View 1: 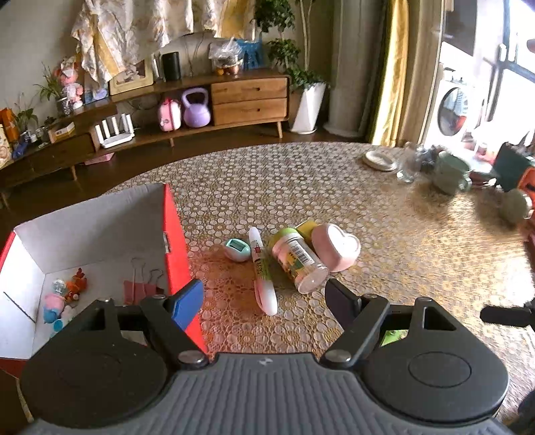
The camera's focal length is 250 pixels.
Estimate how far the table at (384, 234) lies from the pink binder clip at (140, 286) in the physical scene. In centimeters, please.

distance from the pink binder clip at (140, 286) to the table at (384, 234) is roughly 36.5 centimetres

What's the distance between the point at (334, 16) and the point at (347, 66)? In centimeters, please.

distance from the point at (334, 16) to the point at (347, 66) is roughly 40.8 centimetres

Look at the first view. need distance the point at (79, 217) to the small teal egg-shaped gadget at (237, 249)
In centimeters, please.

distance from the point at (79, 217) to the small teal egg-shaped gadget at (237, 249) is roughly 22.9 centimetres

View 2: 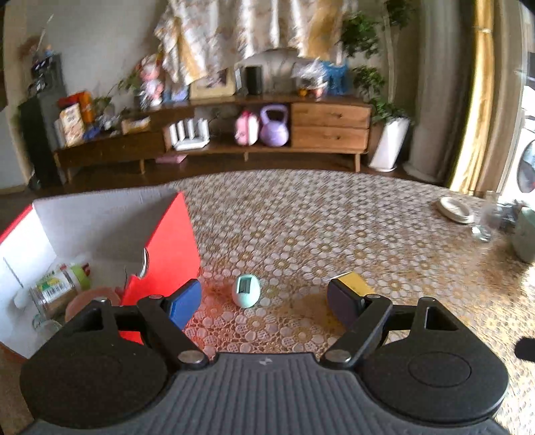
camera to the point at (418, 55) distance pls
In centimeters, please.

The depth of the point at (418, 55) is 118.7 centimetres.

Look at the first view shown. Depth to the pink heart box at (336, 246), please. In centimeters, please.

From where the picture was taken, the pink heart box at (336, 246) is about 30.3 centimetres away.

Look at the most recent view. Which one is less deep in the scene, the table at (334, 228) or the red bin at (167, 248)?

In the depth comparison of the table at (334, 228) and the red bin at (167, 248), the closer one is the red bin.

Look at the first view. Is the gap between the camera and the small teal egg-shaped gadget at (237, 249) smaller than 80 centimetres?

yes

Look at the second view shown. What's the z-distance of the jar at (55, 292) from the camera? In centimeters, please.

The jar at (55, 292) lies at roughly 20.2 centimetres from the camera.

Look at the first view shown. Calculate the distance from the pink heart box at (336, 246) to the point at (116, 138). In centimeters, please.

Straight-line distance, the pink heart box at (336, 246) to the point at (116, 138): 169.0 centimetres.

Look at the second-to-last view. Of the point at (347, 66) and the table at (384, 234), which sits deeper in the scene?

Of the pair the point at (347, 66) and the table at (384, 234), the one farther out is the point at (347, 66).

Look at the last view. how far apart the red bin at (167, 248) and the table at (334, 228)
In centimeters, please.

From the red bin at (167, 248) to the table at (334, 228) it is 24.3 centimetres.

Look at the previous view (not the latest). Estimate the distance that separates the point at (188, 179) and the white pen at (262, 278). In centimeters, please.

The distance from the point at (188, 179) to the white pen at (262, 278) is 29.0 centimetres.

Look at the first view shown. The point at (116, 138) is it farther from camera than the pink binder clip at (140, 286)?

yes

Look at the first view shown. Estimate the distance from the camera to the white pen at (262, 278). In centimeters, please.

The depth at the white pen at (262, 278) is 29.7 centimetres.

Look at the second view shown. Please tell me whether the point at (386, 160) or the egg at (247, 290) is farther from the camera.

Checking the point at (386, 160) against the egg at (247, 290), the farther from the camera turns out to be the point at (386, 160).

